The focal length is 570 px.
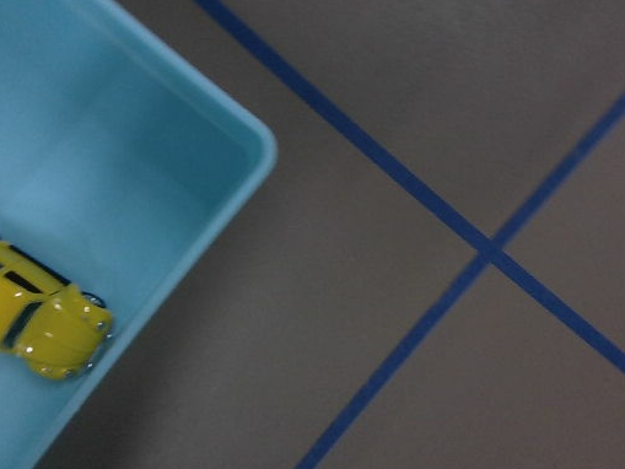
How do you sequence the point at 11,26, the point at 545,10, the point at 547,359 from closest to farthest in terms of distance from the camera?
the point at 11,26
the point at 545,10
the point at 547,359

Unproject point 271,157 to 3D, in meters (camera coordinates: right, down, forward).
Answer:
(-0.024, -0.045, 0.332)

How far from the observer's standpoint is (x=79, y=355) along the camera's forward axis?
0.309 metres

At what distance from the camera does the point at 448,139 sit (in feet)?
1.115

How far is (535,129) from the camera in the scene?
0.343m

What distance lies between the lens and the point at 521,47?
33.7 cm

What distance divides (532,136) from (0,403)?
1.150 feet

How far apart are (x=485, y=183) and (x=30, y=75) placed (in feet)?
0.894

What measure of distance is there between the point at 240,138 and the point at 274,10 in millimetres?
77

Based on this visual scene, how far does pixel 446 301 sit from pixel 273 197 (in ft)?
0.406

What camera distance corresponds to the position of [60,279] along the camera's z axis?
1.039 feet

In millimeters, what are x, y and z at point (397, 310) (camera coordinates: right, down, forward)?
(52, 46, 348)

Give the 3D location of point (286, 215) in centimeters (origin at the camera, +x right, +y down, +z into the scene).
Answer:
(-1.5, -1.1, 33.7)

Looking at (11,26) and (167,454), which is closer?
(11,26)

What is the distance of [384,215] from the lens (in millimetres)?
342

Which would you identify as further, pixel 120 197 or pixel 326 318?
pixel 326 318

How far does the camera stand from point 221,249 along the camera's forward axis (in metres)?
0.336

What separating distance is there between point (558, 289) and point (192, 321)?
0.225 metres

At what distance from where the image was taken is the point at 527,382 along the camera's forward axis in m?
0.359

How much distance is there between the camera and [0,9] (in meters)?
0.312

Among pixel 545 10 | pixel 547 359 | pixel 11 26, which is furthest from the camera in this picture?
pixel 547 359

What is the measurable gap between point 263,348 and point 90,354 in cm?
9.8
